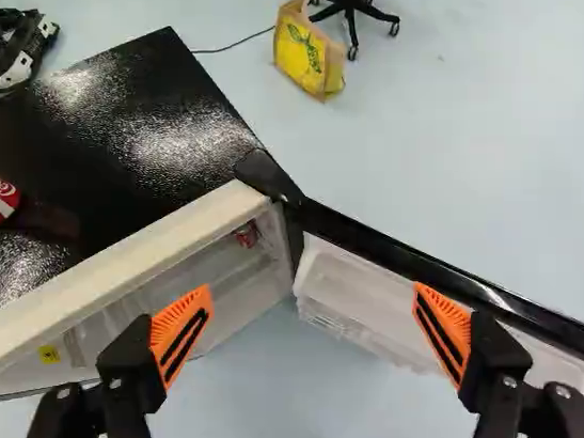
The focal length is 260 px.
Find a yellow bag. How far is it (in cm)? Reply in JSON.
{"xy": [313, 60], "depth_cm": 135.2}
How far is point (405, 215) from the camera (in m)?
1.221
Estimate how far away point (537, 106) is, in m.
1.508
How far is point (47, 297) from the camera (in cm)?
26.5
